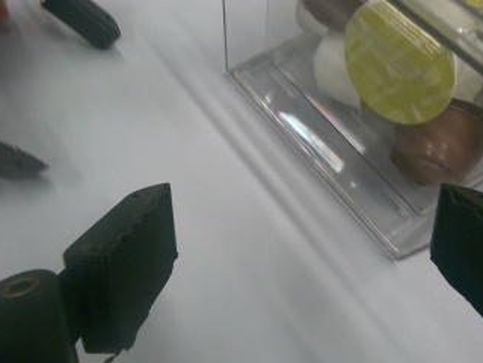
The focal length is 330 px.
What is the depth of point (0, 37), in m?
0.21
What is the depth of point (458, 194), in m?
0.08
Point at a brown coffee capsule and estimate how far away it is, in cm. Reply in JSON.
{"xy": [439, 147], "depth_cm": 14.8}
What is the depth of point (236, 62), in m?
0.22
